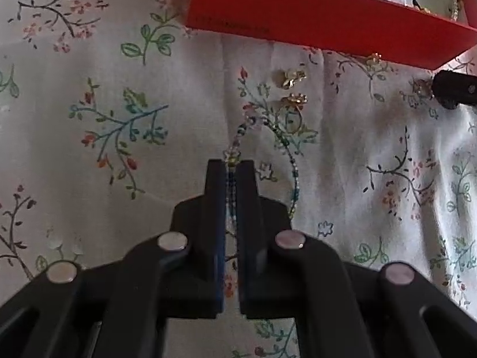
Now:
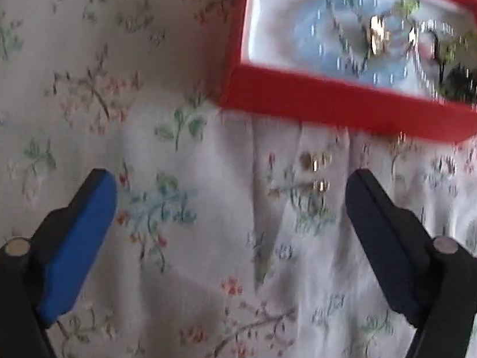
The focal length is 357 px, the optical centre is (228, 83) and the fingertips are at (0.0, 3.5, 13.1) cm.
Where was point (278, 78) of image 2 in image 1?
out of view
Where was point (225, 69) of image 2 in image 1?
out of view
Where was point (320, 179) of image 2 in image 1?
[296, 95]
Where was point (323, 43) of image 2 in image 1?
out of view
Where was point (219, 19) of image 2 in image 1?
out of view
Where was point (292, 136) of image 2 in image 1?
[263, 53]
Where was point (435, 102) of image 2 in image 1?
[408, 8]
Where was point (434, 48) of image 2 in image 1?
out of view
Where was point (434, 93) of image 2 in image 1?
[406, 3]
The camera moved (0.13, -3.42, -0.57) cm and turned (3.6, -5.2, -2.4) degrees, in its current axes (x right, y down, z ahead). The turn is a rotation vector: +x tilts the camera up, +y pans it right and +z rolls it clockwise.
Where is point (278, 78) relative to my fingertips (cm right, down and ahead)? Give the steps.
Same point in image 1: out of view, so can't triangulate
Estimated depth ~ 16.1 cm
Right of the camera = (x - centre x) * depth / focal length = (278 - 228) * 16.1 / 357 = 2.3 cm
Down from the camera = (y - centre y) * depth / focal length = (78 - 83) * 16.1 / 357 = -0.2 cm
From the fingertips = (right, down, depth) - fingertips = (2.3, -0.2, 16.1) - (0.0, 3.5, 13.1) = (2.3, -3.7, 3.0) cm
Between the fingers? no
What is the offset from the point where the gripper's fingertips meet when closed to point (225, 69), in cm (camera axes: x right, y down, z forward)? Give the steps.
Same point in image 1: out of view, so can't triangulate
Estimated depth ~ 19.9 cm
Right of the camera = (x - centre x) * depth / focal length = (225 - 228) * 19.9 / 357 = -0.2 cm
Down from the camera = (y - centre y) * depth / focal length = (69 - 83) * 19.9 / 357 = -0.8 cm
From the fingertips = (right, down, depth) - fingertips = (-0.2, -0.8, 19.9) - (0.0, 3.5, 13.1) = (-0.2, -4.3, 6.8) cm
Between the fingers? no
